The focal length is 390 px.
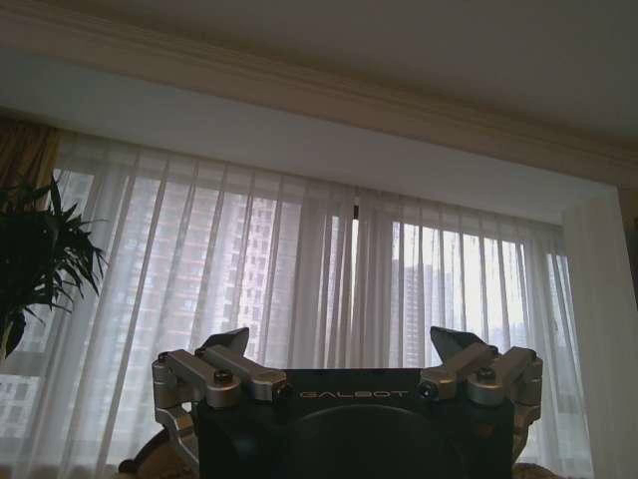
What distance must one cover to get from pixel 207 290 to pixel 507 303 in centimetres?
222.2

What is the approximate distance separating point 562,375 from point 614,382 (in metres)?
0.80

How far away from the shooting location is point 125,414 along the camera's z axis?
2.16 metres

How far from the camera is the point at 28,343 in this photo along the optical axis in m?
2.16

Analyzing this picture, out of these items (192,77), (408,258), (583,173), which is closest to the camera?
(192,77)

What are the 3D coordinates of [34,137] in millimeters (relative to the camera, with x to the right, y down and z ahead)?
(-1693, -633, 2313)

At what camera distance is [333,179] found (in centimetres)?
269.9

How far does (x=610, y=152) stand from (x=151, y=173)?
287.7cm

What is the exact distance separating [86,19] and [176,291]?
146.8 cm

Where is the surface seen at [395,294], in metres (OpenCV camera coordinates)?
(0.535, 0.362, 2.806)

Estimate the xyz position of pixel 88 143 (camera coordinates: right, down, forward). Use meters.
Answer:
(-1.482, -0.644, 2.497)

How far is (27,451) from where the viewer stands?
2.03 metres

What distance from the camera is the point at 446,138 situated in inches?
83.78

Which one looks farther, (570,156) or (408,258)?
(408,258)

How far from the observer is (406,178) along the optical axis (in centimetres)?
255.6

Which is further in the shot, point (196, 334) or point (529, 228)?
point (529, 228)

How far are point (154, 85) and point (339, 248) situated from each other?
152.8 centimetres

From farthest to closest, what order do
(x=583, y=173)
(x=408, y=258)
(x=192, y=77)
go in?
(x=408, y=258), (x=583, y=173), (x=192, y=77)

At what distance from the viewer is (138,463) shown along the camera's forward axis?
1592 mm

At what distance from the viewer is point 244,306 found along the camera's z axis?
2.49 metres

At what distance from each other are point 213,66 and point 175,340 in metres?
1.53

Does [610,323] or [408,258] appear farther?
[408,258]

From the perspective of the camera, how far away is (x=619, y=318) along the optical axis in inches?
87.33
